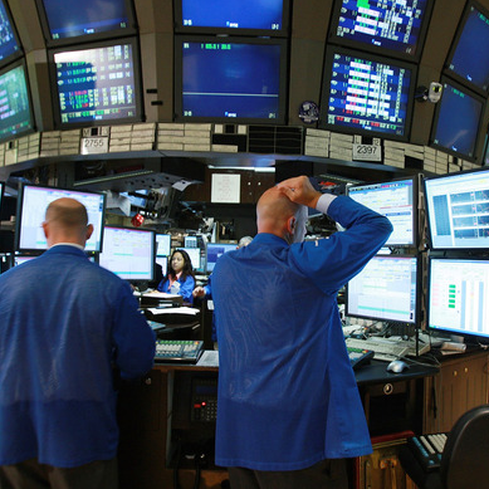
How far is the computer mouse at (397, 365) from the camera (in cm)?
184.7
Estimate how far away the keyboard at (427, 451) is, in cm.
169.6
